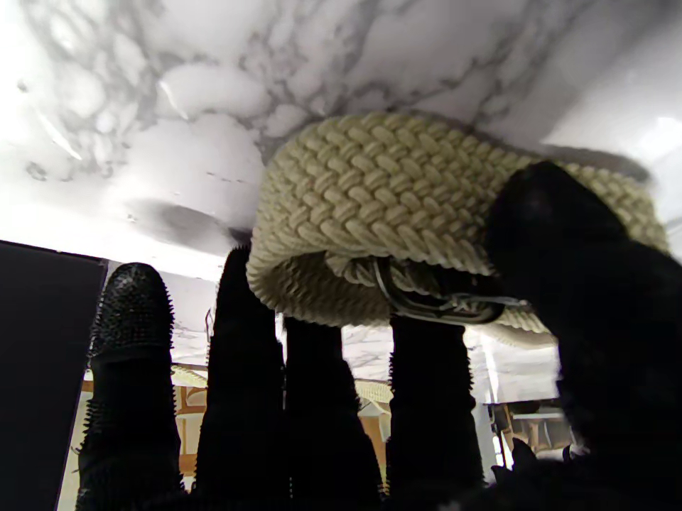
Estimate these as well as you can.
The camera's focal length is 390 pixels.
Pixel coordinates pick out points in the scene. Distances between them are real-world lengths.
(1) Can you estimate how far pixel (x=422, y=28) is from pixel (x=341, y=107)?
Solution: 2 cm.
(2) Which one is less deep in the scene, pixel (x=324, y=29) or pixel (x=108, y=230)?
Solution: Pixel (x=324, y=29).
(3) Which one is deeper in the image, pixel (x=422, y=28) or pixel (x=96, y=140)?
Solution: Pixel (x=96, y=140).
